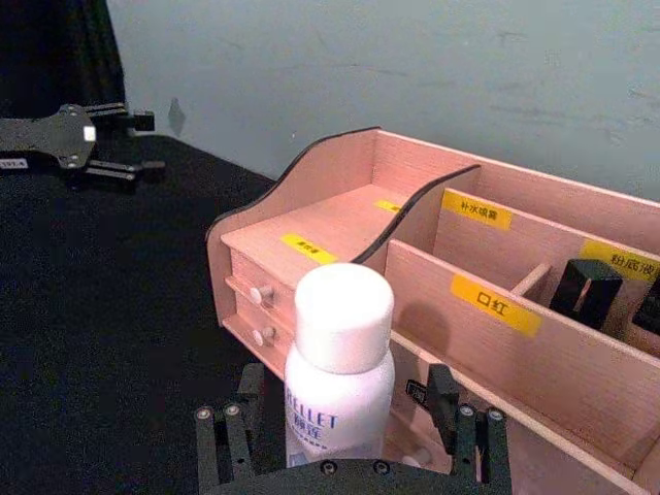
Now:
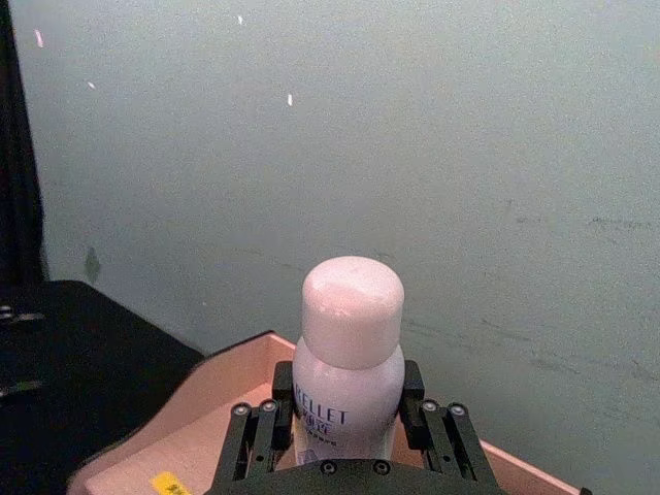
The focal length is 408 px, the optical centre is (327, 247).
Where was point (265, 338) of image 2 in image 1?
[371, 133]
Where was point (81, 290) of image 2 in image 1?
[172, 143]
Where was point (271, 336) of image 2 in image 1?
[378, 131]
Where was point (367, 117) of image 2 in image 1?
out of view
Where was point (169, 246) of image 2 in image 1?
[254, 78]
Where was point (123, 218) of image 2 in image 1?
[204, 57]
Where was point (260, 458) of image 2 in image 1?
on the gripper
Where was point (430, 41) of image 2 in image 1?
out of view
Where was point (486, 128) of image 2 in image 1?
out of view
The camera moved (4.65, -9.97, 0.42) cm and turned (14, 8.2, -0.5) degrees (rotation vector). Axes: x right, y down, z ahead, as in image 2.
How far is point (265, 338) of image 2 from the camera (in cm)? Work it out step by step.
In image 1: (371, 133)
Lens distortion: small
Without the rotation = (371, 133) rotated by (-14, -8.2, 0.5) degrees = (312, 236)
Disparity in y = 236 - 338 = -102 px
Pixels from centre = 236 - 247 = -11 px
Depth = (focal length × move down - pixels from centre × move ahead) / disparity = (408 × (-9.97) - (-11) × 0.42) / (-102) = (-4067.76 - (-4.62)) / (-102) = -4063.14 / (-102) = 39.8 cm
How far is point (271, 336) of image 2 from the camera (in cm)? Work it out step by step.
In image 1: (378, 131)
Lens distortion: small
Without the rotation = (378, 131) rotated by (-14, -8.2, 0.5) degrees = (319, 234)
Disparity in y = 234 - 336 = -102 px
Pixels from centre = 234 - 247 = -13 px
Depth = (focal length × move down - pixels from centre × move ahead) / disparity = (408 × (-9.97) - (-13) × 0.42) / (-102) = (-4067.76 - (-5.46)) / (-102) = -4062.3 / (-102) = 39.8 cm
